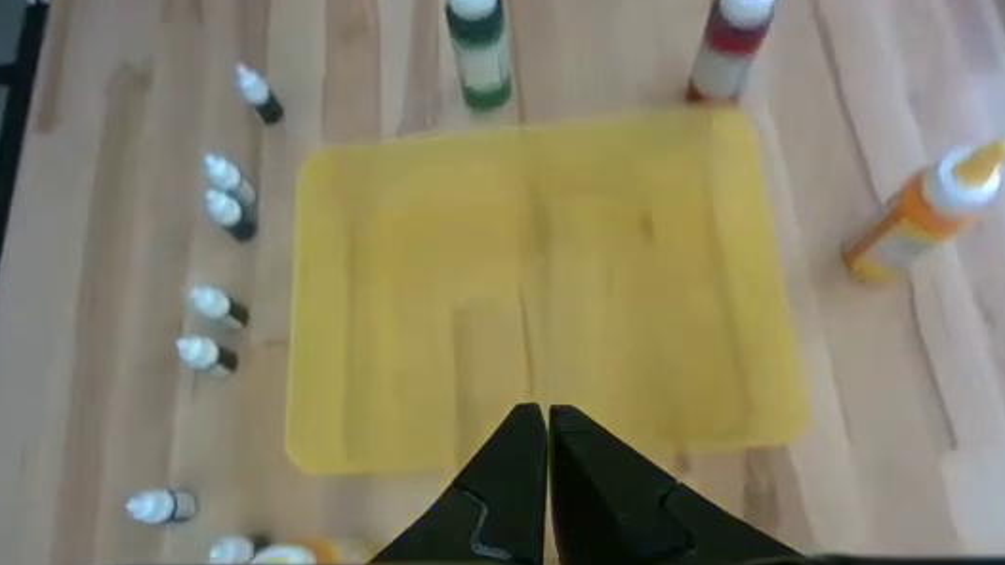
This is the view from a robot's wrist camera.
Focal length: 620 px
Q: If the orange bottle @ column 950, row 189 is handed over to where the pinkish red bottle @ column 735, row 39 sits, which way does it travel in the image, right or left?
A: left
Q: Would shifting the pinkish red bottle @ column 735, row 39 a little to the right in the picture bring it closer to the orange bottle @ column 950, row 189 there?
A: yes
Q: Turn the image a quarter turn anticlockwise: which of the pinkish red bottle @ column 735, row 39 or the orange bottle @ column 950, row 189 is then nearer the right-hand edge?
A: the orange bottle
